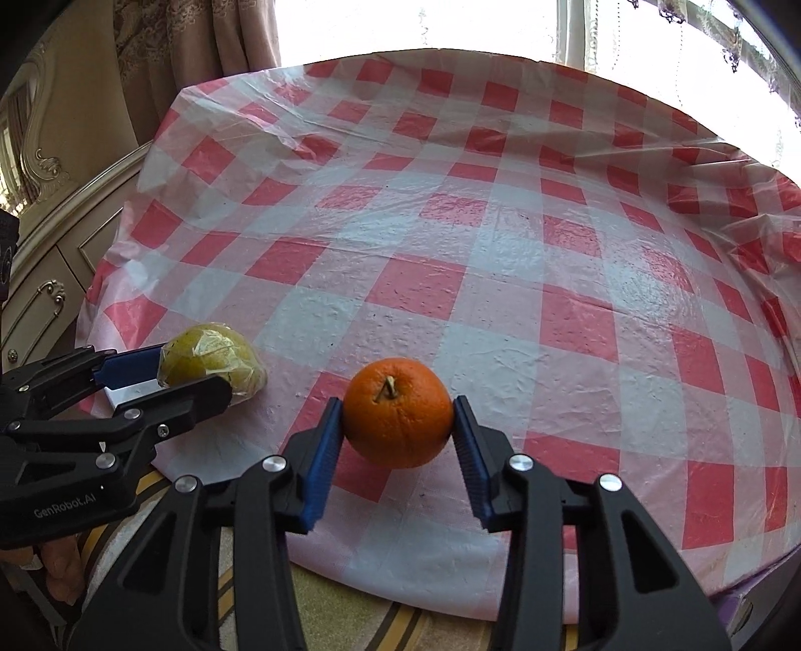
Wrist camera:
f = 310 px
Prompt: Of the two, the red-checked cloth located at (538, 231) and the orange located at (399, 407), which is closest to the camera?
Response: the orange

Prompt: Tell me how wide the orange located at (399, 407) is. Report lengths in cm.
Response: 4.0 cm

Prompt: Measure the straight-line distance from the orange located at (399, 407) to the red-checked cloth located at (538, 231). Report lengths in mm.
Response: 225 mm

